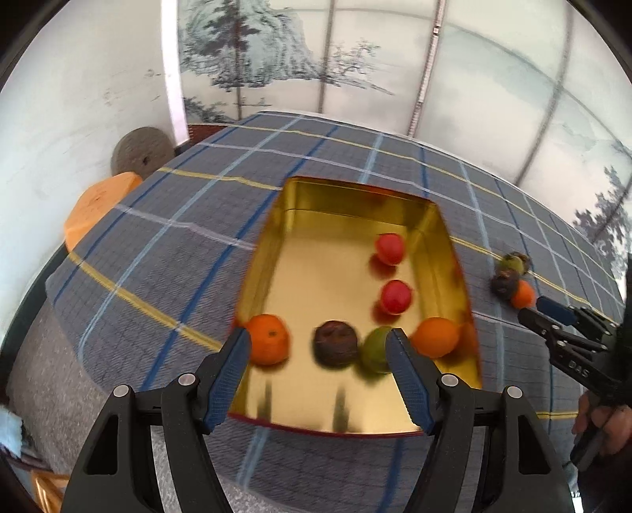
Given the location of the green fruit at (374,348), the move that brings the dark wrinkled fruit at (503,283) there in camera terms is 0.174 m to the left, 0.039 m down and 0.054 m back.
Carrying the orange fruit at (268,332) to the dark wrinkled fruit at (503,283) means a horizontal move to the right in the frame.
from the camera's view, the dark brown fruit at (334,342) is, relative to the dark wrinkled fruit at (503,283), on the left.
